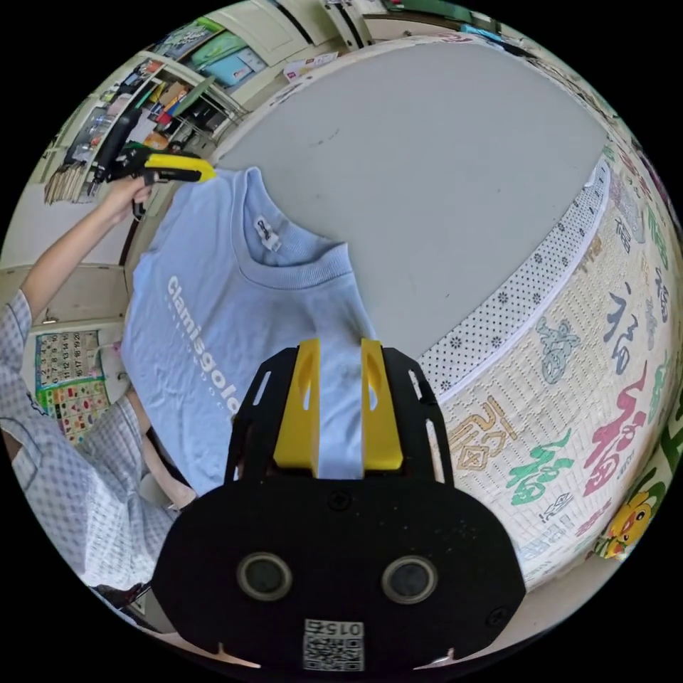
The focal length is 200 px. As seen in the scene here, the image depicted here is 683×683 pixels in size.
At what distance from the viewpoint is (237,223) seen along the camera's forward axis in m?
0.28

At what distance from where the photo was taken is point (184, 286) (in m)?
0.34

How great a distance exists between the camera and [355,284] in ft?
0.79

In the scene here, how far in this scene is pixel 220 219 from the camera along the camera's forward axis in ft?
0.94

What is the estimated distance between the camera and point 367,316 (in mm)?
246

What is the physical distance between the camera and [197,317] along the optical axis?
33.1 centimetres

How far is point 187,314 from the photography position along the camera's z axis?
343mm

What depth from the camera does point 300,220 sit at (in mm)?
239

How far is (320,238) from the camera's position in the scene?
0.25 meters
